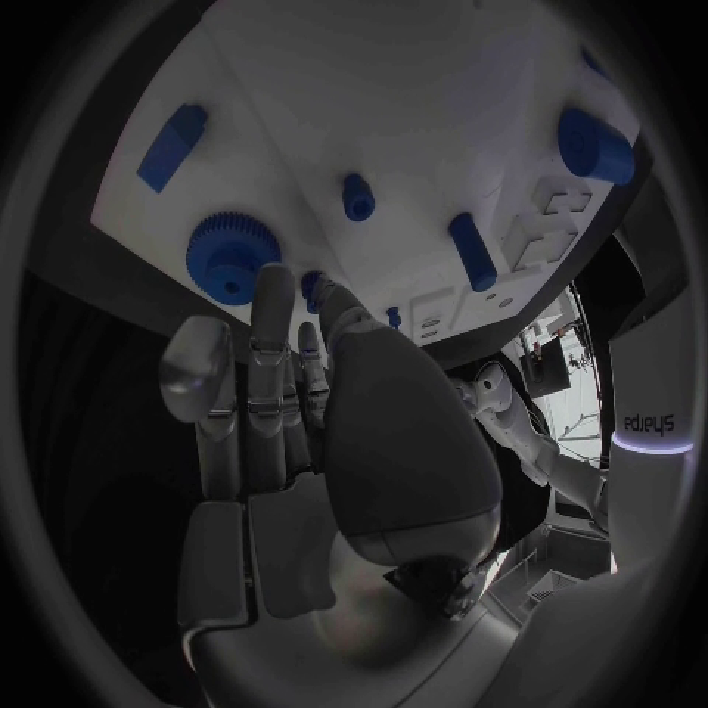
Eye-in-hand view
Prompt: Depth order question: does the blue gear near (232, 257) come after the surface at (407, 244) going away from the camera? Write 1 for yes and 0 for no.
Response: 0

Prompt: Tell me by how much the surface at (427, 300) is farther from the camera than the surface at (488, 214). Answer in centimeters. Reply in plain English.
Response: 10.3 cm more distance.

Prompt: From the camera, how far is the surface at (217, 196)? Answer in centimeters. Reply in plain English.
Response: Depth: 7.6 cm.

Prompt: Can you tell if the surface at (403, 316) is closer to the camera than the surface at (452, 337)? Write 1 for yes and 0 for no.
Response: 1

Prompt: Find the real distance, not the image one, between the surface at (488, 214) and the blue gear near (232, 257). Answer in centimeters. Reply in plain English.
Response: That's roughly 15.8 cm.

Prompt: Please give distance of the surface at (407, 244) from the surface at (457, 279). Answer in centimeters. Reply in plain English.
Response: About 9.8 cm, straight-line.

